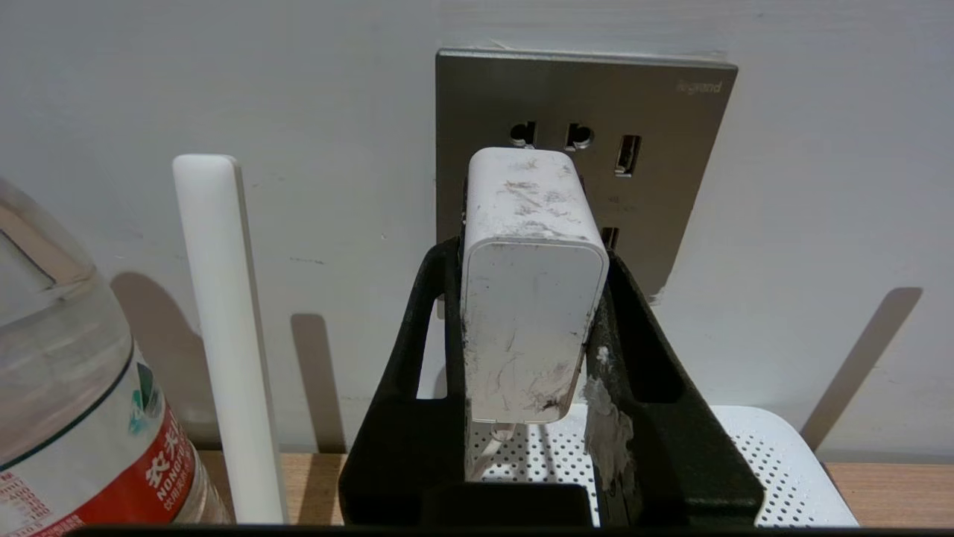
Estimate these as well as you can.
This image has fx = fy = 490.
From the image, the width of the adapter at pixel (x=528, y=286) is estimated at 1.2 inches.
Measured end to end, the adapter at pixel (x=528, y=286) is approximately 2.8 inches.
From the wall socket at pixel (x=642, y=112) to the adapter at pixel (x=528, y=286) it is 3.4 inches.
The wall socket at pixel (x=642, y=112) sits 6.0 inches from the camera.
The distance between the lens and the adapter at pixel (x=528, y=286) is 4.0 inches.
